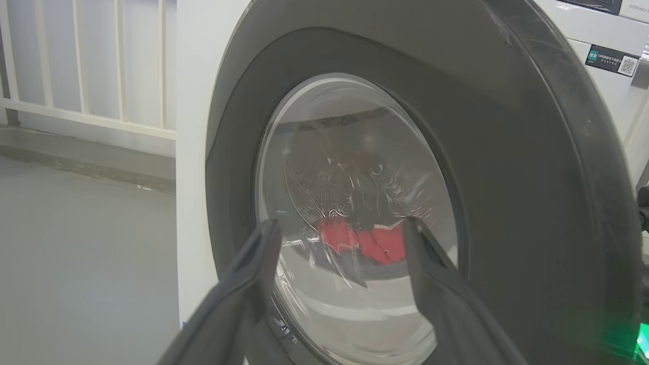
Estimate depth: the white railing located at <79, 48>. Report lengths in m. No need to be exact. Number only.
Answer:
1.25
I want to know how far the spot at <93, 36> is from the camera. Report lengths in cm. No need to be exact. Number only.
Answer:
124
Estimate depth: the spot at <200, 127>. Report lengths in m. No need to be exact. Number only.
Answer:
0.43
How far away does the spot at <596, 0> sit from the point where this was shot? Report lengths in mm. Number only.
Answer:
333
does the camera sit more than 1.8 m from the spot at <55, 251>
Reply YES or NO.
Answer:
NO
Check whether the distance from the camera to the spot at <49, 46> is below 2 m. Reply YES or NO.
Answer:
YES
